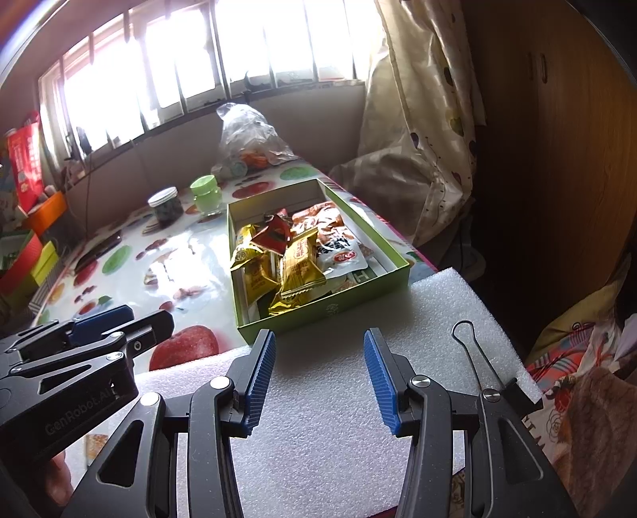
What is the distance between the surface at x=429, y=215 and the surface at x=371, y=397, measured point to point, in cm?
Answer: Roughly 53.9 cm.
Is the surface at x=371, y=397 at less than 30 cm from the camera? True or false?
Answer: True.
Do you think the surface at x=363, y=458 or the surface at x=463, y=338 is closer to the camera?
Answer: The surface at x=363, y=458.
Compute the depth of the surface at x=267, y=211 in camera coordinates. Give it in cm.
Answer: Roughly 37.1 cm.
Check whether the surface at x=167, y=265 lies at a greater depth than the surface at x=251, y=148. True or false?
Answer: False.
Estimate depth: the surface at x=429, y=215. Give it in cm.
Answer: Roughly 56.5 cm.
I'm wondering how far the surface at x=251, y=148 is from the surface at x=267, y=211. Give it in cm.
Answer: Roughly 27.4 cm.
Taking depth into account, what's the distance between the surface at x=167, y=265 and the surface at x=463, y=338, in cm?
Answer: Roughly 37.5 cm.
